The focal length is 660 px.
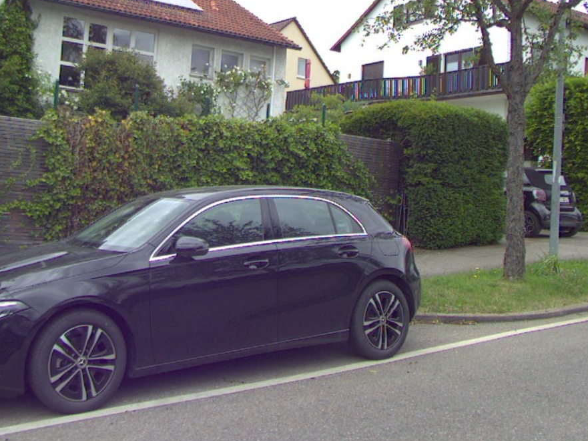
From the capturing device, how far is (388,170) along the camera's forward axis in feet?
44.1

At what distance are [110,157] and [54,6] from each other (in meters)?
8.80

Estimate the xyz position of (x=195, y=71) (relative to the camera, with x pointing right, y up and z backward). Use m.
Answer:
(-2.86, 4.15, -18.68)

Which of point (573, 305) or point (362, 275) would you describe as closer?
point (362, 275)

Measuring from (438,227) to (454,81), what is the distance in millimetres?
15996

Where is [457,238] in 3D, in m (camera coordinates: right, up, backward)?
(3.12, -0.31, -13.77)

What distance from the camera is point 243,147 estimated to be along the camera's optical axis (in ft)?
35.6

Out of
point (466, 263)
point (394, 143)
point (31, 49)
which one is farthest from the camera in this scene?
point (31, 49)

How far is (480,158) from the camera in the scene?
13.8 metres

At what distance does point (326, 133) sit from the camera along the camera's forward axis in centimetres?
1184

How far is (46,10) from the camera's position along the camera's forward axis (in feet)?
52.1

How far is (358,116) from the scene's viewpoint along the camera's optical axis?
13.6m

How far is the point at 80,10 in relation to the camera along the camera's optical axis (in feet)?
54.0

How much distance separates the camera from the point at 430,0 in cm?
902

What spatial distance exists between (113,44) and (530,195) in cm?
1095

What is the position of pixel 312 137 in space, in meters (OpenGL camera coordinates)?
(0.30, 1.42, -11.80)

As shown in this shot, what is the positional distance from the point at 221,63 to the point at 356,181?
9.43 m

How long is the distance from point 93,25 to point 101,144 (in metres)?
11.9

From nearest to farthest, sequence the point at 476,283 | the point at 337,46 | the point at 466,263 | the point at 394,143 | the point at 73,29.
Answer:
the point at 476,283 < the point at 466,263 < the point at 394,143 < the point at 73,29 < the point at 337,46

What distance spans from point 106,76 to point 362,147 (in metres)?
6.22

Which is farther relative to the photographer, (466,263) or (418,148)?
(418,148)

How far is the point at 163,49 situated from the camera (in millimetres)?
18019

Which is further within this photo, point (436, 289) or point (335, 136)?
point (335, 136)
